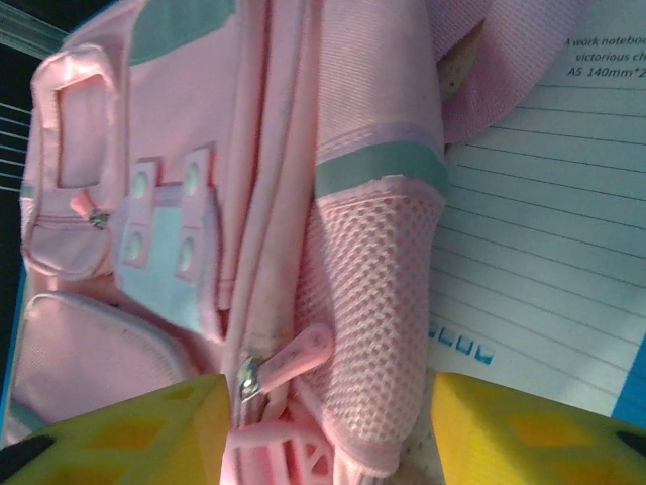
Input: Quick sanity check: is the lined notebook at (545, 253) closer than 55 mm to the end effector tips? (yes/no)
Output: No
